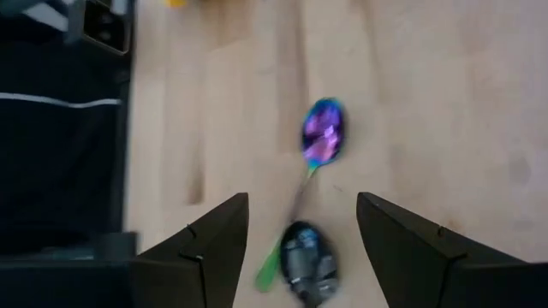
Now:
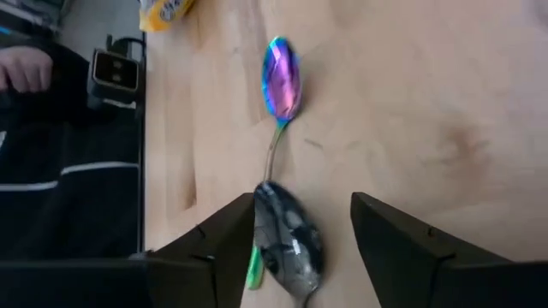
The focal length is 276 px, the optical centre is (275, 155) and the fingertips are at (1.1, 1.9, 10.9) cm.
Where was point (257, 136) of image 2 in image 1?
[284, 165]
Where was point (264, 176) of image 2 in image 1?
[289, 208]
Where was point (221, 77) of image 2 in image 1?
[246, 90]
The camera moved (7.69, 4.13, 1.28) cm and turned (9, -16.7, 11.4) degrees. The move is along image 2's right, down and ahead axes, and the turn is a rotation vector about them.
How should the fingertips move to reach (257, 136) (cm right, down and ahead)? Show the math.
Same point in image 1: (284, 165)
Lens distortion: small
Corrected for the turn = (284, 165) rotated by (-9, 16.7, -11.4) degrees = (375, 200)
Shift in x = 375 − 257 = 118 px
Pixels from centre = 375 − 275 = 100 px
Depth = (focal length × move right − pixels from centre × move ahead) ÷ shift = (276 × 7.69 − 100 × 1.28) ÷ 118 = (2122.44 − 128) ÷ 118 = 1994.44 ÷ 118 = 16.9 cm
Right of the camera = (x − centre x) × depth ÷ focal length = (257 − 275) × 16.9 ÷ 276 = -1.1 cm
Down from the camera = (y − centre y) × depth ÷ focal length = (136 − 155) × 16.9 ÷ 276 = -1.2 cm
From the fingertips = (right, down, depth) − fingertips = (-1.1, -1.2, 16.9) − (1.1, 1.9, 10.9) = (-2.2, -3.1, 6.0) cm
Between the fingers? no
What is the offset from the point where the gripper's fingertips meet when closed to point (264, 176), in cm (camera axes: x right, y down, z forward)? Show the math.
Same point in image 1: (289, 208)
Lens distortion: small
Corrected for the turn = (289, 208) rotated by (-9, 16.7, -11.4) degrees = (392, 247)
Shift in x = 392 − 264 = 128 px
Pixels from centre = 392 − 275 = 117 px
Depth = (focal length × move right − pixels from centre × move ahead) ÷ shift = (276 × 7.69 − 117 × 1.28) ÷ 128 = (2122.44 − 149.76) ÷ 128 = 1972.68 ÷ 128 = 15.4 cm
Right of the camera = (x − centre x) × depth ÷ focal length = (264 − 275) × 15.4 ÷ 276 = -0.6 cm
Down from the camera = (y − centre y) × depth ÷ focal length = (176 − 155) × 15.4 ÷ 276 = 1.2 cm
From the fingertips = (right, down, depth) − fingertips = (-0.6, 1.2, 15.4) − (1.1, 1.9, 10.9) = (-1.7, -0.7, 4.5) cm
Between the fingers? no
